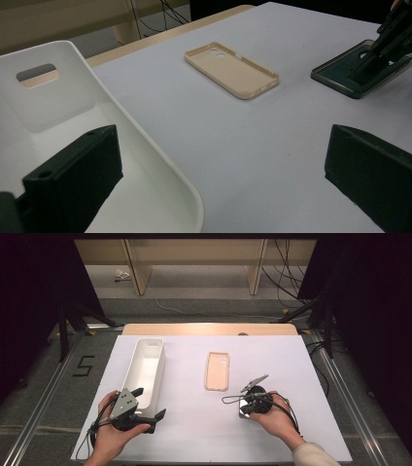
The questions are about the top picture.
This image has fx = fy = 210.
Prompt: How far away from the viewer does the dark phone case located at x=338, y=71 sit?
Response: roughly 33.3 cm

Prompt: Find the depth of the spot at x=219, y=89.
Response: roughly 32.2 cm

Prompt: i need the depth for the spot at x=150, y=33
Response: roughly 209.5 cm

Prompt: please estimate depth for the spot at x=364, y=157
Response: roughly 7.0 cm

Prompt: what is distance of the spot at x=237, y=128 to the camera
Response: roughly 26.0 cm

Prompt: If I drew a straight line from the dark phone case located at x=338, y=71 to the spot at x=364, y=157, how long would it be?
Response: roughly 31.9 cm

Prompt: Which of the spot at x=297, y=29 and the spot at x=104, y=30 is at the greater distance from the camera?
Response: the spot at x=104, y=30

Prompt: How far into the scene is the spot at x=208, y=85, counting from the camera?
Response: roughly 33.1 cm

